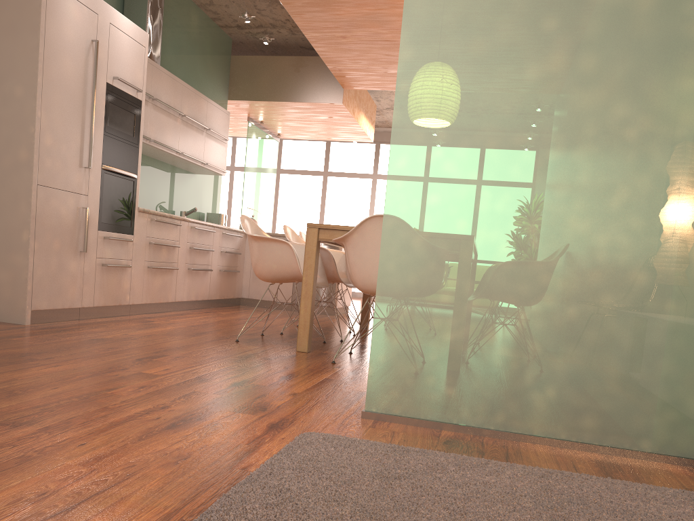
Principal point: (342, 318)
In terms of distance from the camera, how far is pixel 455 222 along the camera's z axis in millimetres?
2114

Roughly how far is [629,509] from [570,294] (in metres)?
0.80

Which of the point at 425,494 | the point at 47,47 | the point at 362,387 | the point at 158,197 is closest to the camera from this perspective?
the point at 425,494

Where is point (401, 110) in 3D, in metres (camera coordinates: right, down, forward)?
(0.21, -0.74, 2.13)

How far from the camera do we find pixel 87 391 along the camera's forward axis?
7.35 ft

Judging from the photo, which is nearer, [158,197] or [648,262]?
[648,262]

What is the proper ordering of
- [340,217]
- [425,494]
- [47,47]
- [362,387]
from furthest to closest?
[340,217], [47,47], [362,387], [425,494]

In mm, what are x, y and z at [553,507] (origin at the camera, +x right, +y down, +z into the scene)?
(504, 452, 1432)

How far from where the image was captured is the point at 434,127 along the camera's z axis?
211 cm

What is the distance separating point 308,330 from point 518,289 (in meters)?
1.89

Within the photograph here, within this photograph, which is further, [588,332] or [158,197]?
[158,197]

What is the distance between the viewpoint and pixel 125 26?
14.8ft

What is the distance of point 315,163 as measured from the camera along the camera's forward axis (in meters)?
12.2

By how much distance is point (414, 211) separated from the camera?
2.14 meters

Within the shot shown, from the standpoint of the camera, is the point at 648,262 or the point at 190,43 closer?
the point at 648,262

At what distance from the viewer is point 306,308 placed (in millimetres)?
3763

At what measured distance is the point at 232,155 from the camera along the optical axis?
12.6 meters

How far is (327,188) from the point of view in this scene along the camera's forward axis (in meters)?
12.2

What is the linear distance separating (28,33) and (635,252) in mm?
3741

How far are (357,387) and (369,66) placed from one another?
492 centimetres

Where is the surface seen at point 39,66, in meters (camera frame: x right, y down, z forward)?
(-1.89, -1.57, 3.73)

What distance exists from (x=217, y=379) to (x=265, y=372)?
328 millimetres

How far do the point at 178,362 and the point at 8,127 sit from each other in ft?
6.80
